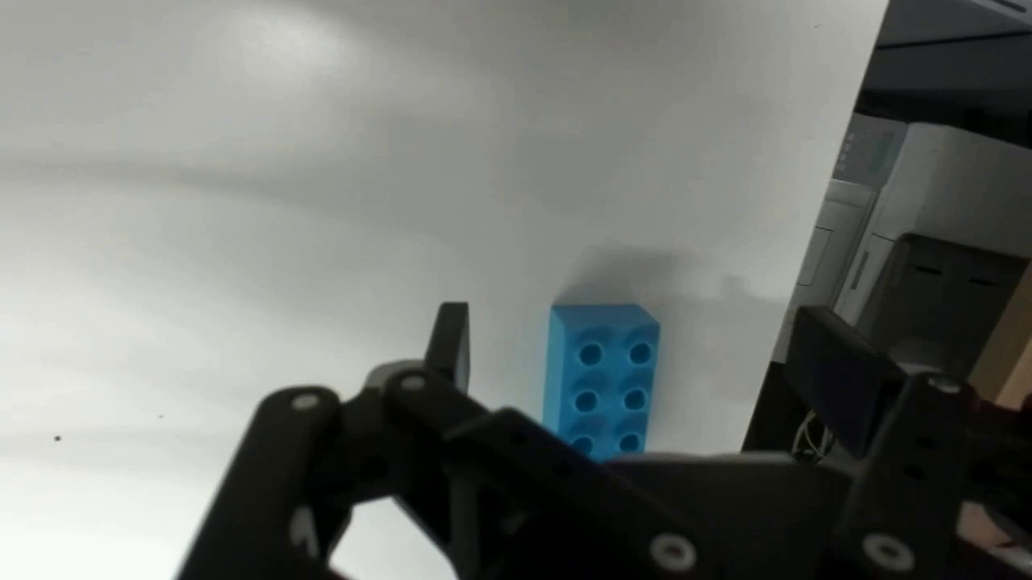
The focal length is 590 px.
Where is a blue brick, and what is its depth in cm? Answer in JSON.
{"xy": [605, 379], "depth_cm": 18.2}
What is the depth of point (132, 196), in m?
0.162
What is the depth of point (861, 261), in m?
0.861
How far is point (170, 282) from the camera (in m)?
0.172
